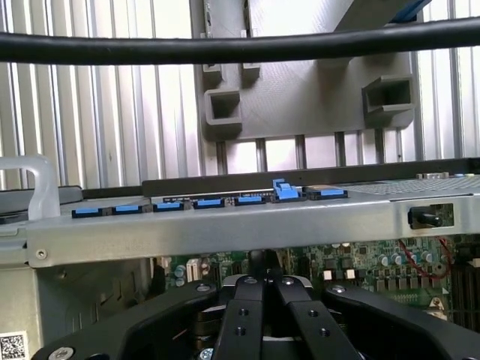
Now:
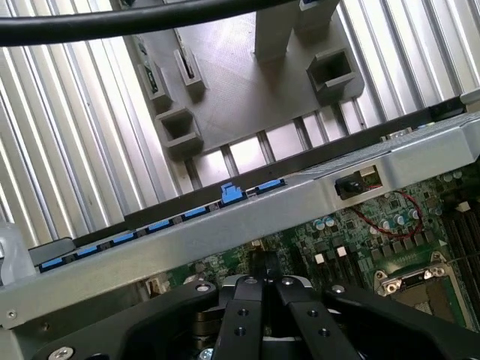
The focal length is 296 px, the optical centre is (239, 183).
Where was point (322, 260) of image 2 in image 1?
[329, 277]
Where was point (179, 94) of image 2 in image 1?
[231, 75]
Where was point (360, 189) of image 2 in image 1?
[439, 223]
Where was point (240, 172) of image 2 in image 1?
[269, 169]
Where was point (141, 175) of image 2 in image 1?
[169, 144]
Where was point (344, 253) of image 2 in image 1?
[352, 277]
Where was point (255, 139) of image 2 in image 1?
[292, 141]
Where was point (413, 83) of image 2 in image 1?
[458, 130]
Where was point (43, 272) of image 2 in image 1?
[74, 218]
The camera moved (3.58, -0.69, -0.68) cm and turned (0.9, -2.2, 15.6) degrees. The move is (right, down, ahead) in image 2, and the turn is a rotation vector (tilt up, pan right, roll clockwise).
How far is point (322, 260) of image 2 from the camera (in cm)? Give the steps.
Same point in image 1: (329, 277)
Lens distortion: small
Corrected for the turn = (329, 277) rotated by (-0.9, 2.2, -15.6) degrees = (365, 254)
Shift in x = 365 − 322 = 43 px
Pixels from centre = 365 − 239 = 126 px
Depth = (focal length × move right − pixels from centre × move ahead) ÷ shift = (296 × 3.58 − 126 × (-0.68)) ÷ 43 = (1059.68 − (-85.68)) ÷ 43 = 1145.36 ÷ 43 = 26.6 cm
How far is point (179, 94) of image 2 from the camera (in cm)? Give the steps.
Same point in image 1: (231, 75)
Lens distortion: small
Corrected for the turn = (231, 75) rotated by (-0.9, 2.2, -15.6) degrees = (214, 85)
Shift in x = 214 − 179 = 35 px
Pixels from centre = 214 − 239 = -25 px
Depth = (focal length × move right − pixels from centre × move ahead) ÷ shift = (296 × 3.58 − (-25) × (-0.68)) ÷ 35 = (1059.68 − 17) ÷ 35 = 1042.68 ÷ 35 = 29.8 cm
